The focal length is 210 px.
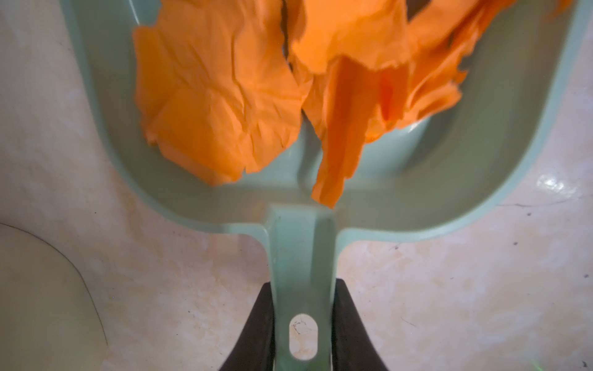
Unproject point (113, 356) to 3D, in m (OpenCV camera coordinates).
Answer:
(-0.190, 0.172, 0.212)

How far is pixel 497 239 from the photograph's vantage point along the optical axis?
109mm

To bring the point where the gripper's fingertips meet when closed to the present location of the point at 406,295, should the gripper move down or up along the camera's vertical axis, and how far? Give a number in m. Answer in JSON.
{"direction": "down", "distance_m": 0.020}

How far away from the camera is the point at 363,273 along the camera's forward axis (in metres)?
0.128

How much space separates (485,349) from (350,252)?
13.5 cm

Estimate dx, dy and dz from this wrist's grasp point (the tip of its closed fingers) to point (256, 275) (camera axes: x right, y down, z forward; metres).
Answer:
(-0.028, 0.010, 0.044)

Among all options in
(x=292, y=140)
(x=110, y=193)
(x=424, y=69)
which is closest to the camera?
(x=424, y=69)

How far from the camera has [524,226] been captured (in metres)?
0.104

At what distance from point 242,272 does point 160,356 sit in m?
0.157

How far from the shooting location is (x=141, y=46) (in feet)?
0.252

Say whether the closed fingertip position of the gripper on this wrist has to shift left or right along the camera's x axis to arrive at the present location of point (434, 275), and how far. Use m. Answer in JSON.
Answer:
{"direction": "right", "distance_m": 0.082}

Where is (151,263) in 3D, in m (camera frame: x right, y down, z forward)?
(-0.102, 0.056, 0.143)

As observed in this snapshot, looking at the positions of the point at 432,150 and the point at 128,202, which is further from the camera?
the point at 128,202

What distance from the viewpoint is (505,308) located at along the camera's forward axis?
131mm

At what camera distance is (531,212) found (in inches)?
3.95

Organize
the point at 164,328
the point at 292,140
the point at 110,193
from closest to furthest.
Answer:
the point at 292,140
the point at 110,193
the point at 164,328

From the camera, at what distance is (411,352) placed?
0.529 feet

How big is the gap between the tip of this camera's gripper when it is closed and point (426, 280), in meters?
0.085

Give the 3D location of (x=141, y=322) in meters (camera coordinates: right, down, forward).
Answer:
(-0.136, 0.117, 0.178)

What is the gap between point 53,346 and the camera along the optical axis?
139mm

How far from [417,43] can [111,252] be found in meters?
0.202

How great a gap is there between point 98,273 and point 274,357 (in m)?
0.161

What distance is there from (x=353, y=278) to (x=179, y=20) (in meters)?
0.147

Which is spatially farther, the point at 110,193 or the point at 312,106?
the point at 110,193

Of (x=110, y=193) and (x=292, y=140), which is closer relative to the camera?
(x=292, y=140)

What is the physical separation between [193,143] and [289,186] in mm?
45

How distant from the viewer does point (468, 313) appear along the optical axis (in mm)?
136
